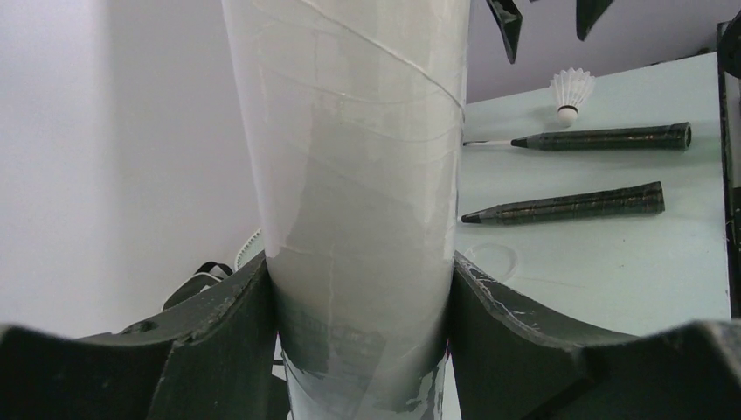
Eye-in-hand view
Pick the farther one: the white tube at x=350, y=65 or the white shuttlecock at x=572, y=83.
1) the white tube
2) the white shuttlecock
2) the white shuttlecock
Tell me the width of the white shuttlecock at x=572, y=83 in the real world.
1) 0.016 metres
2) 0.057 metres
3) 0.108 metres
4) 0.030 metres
2) 0.057 metres
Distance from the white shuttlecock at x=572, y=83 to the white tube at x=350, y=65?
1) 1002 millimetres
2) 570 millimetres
2) 570 millimetres
